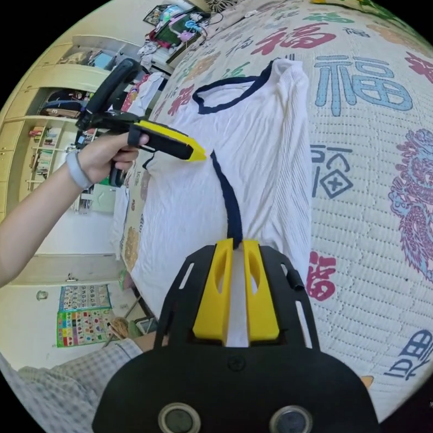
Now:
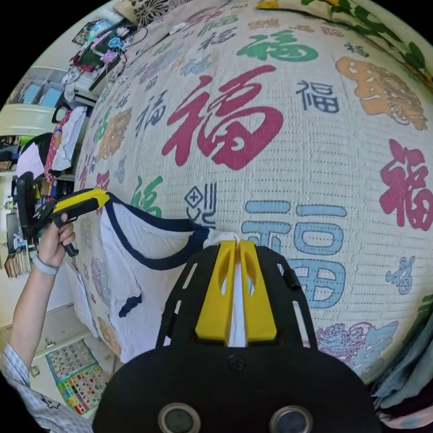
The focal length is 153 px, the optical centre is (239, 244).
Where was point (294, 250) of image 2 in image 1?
[358, 73]
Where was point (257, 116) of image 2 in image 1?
[319, 35]
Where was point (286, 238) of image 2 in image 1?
[349, 68]
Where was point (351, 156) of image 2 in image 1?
out of view
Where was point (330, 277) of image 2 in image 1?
[394, 90]
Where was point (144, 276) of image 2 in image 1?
[208, 126]
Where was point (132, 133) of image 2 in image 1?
[223, 57]
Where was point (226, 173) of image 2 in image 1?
[301, 50]
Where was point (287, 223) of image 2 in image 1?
[348, 63]
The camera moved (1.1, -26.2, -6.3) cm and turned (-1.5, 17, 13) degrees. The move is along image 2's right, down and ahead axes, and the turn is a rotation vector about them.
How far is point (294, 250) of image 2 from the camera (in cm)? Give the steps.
In image 1: (358, 73)
Lens distortion: too large to triangulate
Depth ≈ 17.1 cm
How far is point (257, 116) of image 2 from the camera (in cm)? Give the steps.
In image 1: (319, 35)
Lens distortion: too large to triangulate
Depth ≈ 16.1 cm
